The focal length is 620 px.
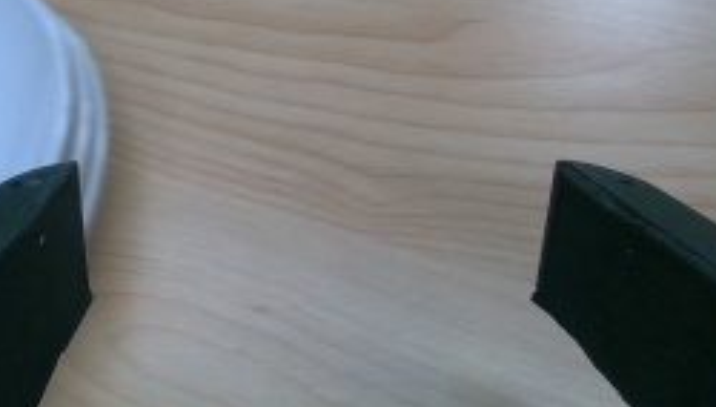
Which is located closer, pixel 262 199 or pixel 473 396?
pixel 473 396

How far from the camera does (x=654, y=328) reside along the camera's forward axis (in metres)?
0.08

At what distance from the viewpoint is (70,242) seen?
0.09 metres

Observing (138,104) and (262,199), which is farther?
(138,104)

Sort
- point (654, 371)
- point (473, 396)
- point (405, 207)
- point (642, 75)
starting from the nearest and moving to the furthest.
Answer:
point (654, 371)
point (473, 396)
point (405, 207)
point (642, 75)

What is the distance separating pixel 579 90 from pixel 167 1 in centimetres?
13.9

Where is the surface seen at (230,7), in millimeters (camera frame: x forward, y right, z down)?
(209, -44, -68)

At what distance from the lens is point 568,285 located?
0.317 ft

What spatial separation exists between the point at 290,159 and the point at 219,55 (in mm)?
51

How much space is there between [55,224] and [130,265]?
77 mm

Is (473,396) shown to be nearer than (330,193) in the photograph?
Yes

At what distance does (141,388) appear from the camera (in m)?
0.14

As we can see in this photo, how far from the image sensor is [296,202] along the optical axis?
16.4cm

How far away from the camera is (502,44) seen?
192 mm

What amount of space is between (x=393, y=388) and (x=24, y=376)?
0.270 ft

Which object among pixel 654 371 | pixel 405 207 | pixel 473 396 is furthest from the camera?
pixel 405 207

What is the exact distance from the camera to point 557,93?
18.0cm

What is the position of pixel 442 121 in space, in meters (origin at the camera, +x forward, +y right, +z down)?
(0.177, 0.023, -0.023)

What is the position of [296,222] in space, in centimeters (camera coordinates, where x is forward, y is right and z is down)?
(16.0, -1.6, 0.5)

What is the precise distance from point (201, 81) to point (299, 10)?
0.142 ft

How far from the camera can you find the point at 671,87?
0.18 meters

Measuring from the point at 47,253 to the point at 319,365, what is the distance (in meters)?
0.07

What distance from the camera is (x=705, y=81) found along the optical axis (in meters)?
0.18
